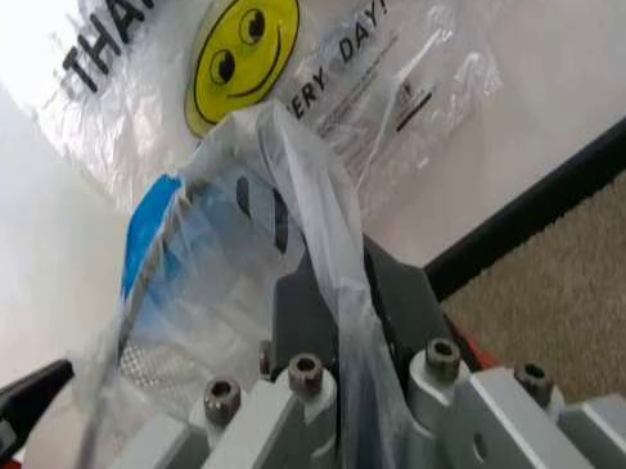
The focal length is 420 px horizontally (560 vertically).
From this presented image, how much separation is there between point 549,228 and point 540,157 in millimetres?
75

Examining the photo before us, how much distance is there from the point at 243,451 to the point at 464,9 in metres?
0.36

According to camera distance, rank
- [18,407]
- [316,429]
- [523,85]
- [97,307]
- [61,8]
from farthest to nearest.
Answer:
[97,307]
[523,85]
[61,8]
[18,407]
[316,429]

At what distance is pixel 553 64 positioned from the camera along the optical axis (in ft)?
1.37

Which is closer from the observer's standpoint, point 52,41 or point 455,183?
point 52,41

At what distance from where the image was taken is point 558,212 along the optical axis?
497 mm

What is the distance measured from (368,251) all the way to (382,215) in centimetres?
36.7

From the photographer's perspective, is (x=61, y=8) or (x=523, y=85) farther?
(x=523, y=85)

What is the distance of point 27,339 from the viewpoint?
1.943 feet

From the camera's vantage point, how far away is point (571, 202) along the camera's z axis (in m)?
0.49

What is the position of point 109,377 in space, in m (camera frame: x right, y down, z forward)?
(-0.111, 0.058, 0.219)

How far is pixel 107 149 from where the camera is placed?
14.27 inches

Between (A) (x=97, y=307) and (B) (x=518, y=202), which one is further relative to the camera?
(A) (x=97, y=307)

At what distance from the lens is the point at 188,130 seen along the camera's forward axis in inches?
14.24

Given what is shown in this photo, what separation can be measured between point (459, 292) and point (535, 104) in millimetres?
198

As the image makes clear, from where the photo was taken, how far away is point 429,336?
10.0 centimetres

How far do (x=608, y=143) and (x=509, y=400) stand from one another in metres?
0.48

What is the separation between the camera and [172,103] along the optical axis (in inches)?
13.90

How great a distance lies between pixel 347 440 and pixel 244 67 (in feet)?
1.01

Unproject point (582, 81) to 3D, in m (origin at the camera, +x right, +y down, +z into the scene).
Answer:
(0.268, -0.114, 0.428)

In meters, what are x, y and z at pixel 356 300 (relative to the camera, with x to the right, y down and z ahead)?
(0.011, 0.013, 0.107)

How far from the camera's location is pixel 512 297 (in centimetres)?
50.1

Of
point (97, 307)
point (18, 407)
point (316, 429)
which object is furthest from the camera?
point (97, 307)
